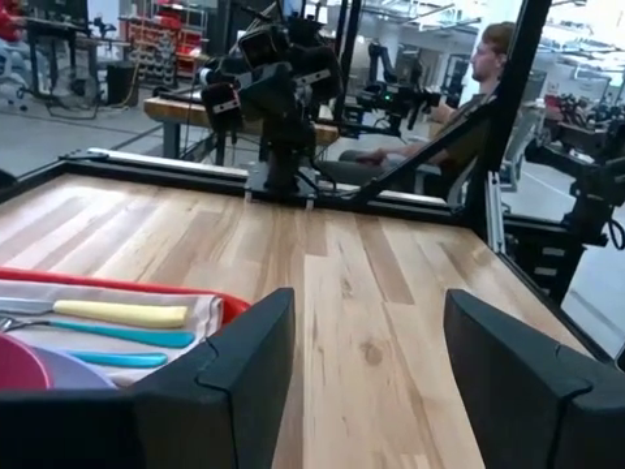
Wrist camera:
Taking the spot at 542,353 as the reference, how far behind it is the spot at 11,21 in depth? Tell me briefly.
Something like 428.3 cm.
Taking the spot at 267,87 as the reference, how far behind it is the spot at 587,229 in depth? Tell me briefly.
Something like 22.8 cm.
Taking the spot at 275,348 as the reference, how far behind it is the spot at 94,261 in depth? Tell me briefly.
Something like 39.5 cm.
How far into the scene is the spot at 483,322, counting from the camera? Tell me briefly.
Looks like 8.3 cm.
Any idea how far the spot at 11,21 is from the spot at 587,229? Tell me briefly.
Around 544.3 cm, point to point.
